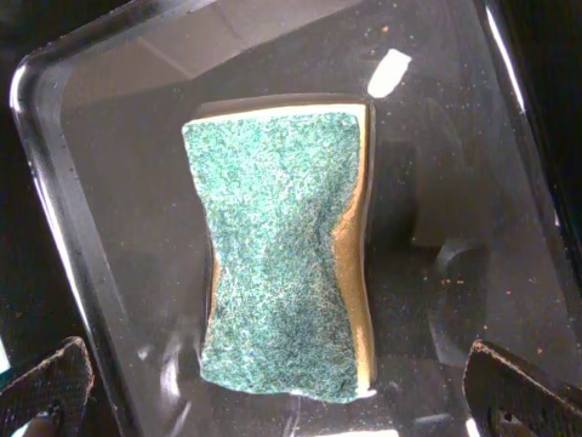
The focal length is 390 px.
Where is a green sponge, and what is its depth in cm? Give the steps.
Position in the image: (285, 248)
Edges: (271, 115), (271, 392)
Size in pixels = 392 - 115 = 277 px
Real size: about 8.6 cm
Distance from the camera = focal length * real size / size in pixels = 390 * 8.6 / 277 = 12.1 cm
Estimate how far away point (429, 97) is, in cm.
12.8
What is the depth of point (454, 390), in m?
0.14
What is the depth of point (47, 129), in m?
0.16
